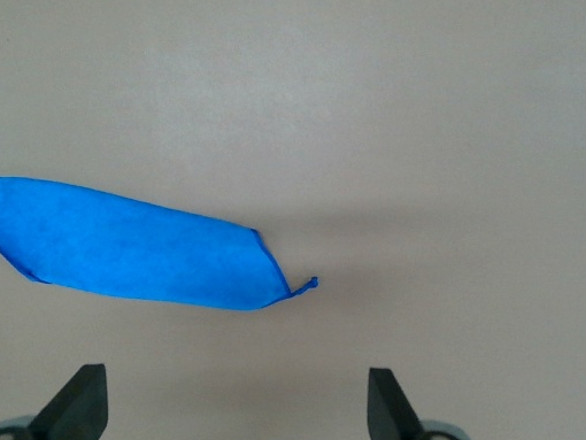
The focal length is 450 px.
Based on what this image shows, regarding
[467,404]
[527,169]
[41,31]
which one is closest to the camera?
[41,31]

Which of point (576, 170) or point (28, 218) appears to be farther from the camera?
point (576, 170)

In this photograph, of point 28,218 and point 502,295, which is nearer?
point 28,218

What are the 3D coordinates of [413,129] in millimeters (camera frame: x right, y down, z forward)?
(141, -107, 531)

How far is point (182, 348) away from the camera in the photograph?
1.834ft

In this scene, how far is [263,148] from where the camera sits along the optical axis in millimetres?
525

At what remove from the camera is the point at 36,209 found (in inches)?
20.25

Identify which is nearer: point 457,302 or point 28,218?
point 28,218

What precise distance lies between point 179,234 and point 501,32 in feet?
1.453

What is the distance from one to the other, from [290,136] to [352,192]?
100 mm

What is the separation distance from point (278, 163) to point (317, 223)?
86 mm

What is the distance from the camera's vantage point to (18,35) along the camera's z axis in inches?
19.22

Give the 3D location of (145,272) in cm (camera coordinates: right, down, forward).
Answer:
(-17.9, 6.4, 53.0)

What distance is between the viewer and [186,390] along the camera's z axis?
56.7 cm

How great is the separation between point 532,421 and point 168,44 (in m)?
0.660

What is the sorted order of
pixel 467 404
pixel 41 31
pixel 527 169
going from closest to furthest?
1. pixel 41 31
2. pixel 527 169
3. pixel 467 404

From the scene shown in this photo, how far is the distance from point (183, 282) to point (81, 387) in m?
0.416

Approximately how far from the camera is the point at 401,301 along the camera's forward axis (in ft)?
1.850

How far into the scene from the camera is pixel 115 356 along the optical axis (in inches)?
21.86

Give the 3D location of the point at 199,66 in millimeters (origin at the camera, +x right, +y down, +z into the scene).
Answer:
(-108, -178, 506)

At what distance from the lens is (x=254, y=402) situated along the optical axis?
0.574 meters

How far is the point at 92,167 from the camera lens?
1.698 ft

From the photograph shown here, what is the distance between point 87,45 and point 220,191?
0.740 ft
